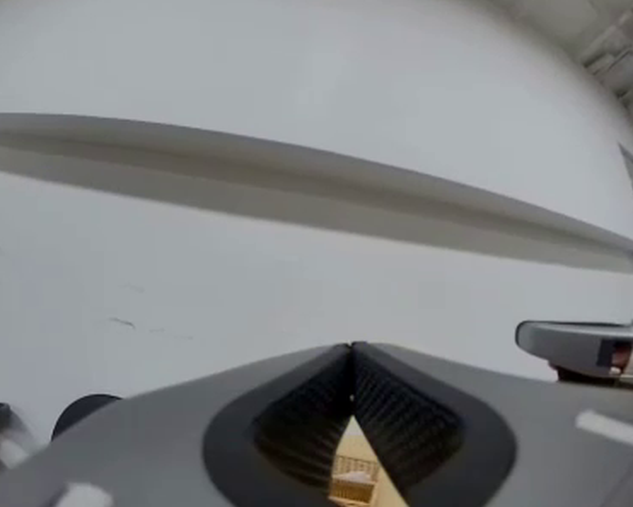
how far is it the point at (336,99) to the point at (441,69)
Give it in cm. 47.8 cm.
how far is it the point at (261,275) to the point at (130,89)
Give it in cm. 62.1 cm.
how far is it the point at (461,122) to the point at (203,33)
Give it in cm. 87.0 cm.
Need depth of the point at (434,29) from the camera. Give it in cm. 76.6 cm.
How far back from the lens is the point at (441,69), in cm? 71.8 cm.
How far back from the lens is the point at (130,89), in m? 0.530 m.
